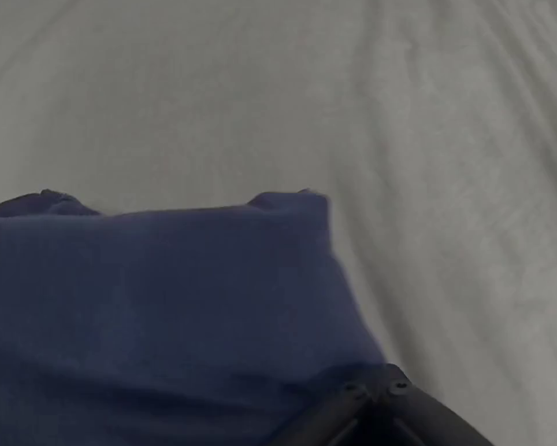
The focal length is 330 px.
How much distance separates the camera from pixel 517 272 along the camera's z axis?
0.12 meters

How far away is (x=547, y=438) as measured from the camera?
0.295 ft

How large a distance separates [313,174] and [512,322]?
4.49 inches

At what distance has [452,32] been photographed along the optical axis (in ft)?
0.73

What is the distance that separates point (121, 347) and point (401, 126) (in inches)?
6.64

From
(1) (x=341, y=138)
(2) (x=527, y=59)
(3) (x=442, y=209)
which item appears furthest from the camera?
(2) (x=527, y=59)

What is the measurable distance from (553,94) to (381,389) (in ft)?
0.88

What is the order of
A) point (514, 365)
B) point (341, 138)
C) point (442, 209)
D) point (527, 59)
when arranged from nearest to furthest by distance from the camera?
1. point (514, 365)
2. point (442, 209)
3. point (341, 138)
4. point (527, 59)

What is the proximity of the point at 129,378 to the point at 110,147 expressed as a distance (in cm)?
11.2

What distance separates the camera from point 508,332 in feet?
0.37

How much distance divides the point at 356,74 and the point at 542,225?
0.470ft

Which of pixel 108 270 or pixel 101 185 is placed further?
pixel 101 185

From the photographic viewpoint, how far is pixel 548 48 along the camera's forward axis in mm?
231

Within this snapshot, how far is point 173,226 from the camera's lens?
126 millimetres

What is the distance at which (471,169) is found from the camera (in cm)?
15.2

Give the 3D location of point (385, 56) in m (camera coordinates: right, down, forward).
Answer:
(0.067, -0.116, 0.199)

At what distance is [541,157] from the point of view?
15.7 cm

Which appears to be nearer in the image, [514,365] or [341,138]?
[514,365]

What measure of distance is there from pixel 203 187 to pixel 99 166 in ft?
0.20

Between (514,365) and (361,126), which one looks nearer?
(514,365)

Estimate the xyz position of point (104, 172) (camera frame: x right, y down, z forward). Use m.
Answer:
(-0.088, -0.025, 0.153)

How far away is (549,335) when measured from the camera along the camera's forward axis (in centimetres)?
10.9

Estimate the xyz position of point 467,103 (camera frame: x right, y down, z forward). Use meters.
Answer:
(0.117, -0.080, 0.178)
